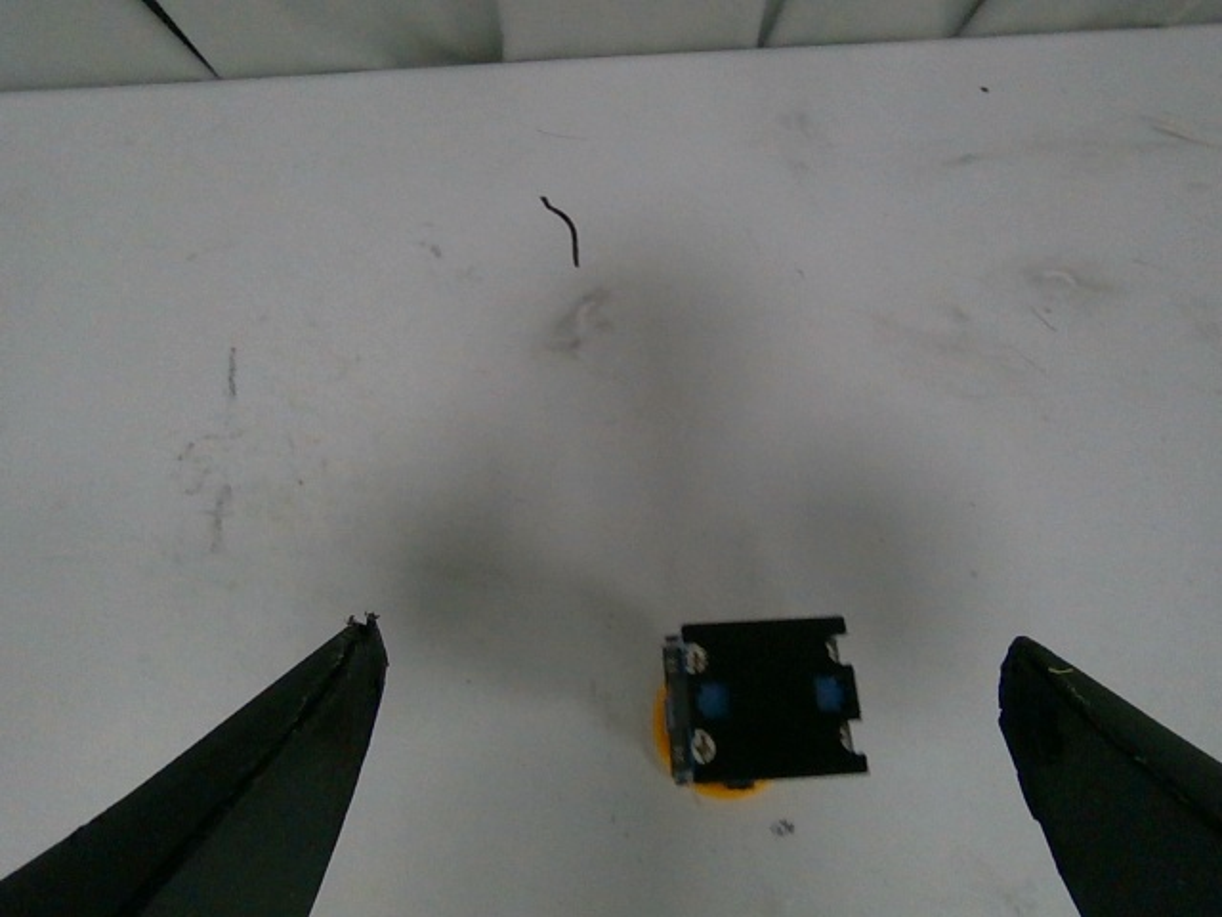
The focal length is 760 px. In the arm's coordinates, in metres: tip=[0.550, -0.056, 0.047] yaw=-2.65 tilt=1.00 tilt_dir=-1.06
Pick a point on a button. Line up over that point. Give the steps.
Button: pixel (764, 702)
Going straight down, the gripper lands at: (656, 704)
Offset right in the picture ≈ 0.019 m
Offset up in the picture ≈ -0.001 m
Picture right, in the arm's axes = (cos(yaw), sin(yaw)) = (cos(-2.65), sin(-2.65)) = (-0.882, -0.472)
Picture up, in the arm's axes = (-sin(yaw), cos(yaw)) = (0.472, -0.882)
Move = offset right × picture right + offset up × picture up = 0.019 × (-0.882, -0.472) + (-0.001) × (0.472, -0.882) = (-0.017, -0.008) m
Target = tip + move = (0.550, -0.056) + (-0.017, -0.008) = (0.533, -0.064) m
Distance to move = √((-0.017)² + (-0.008)²) = 0.019 m
Lined up before the move (within 0.02 m)? 0.019 < 0.02, so yes
